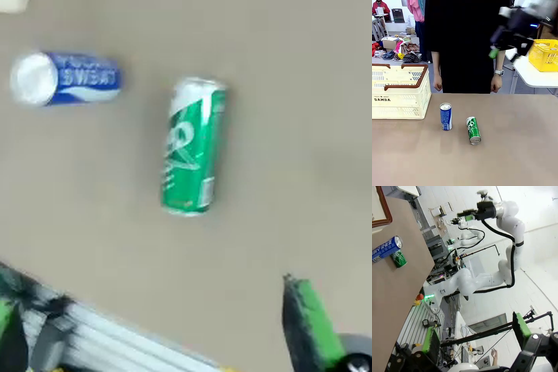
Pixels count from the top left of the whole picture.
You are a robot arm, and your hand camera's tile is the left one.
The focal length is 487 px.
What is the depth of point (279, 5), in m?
0.455
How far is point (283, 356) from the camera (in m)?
0.515
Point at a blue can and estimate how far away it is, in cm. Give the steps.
Pixel: (66, 78)
Endpoints: (66, 53), (66, 104)
Span in pixels = 104 - 53 = 51 px
Actual span ~ 4.8 cm
Distance = focal length * actual span / span in pixels = 487 * 4.8 / 51 = 45.8 cm
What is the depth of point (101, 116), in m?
0.553
